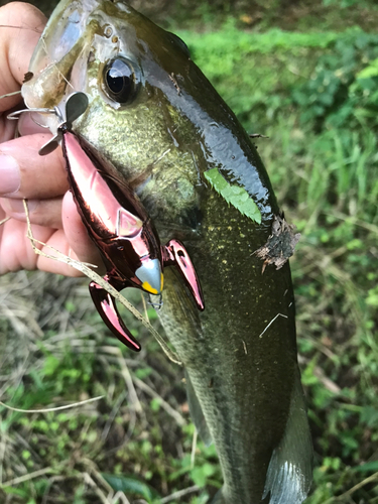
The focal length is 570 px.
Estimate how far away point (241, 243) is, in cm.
23.2
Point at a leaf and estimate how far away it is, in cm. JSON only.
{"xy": [234, 195], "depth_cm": 22.9}
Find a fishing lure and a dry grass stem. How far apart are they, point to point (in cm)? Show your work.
Fishing lure: at (116, 225), depth: about 19.6 cm
Dry grass stem: at (100, 282), depth: about 20.7 cm
Offset in the image plane: about 2.2 cm
Depth offset = 20.7 - 19.6 = 1.1 cm
Straight-line distance = sqrt(offset in the image plane^2 + depth offset^2) = sqrt(2.2^2 + 1.1^2) = 2.5 cm
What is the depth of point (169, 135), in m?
0.22
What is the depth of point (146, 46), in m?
0.22
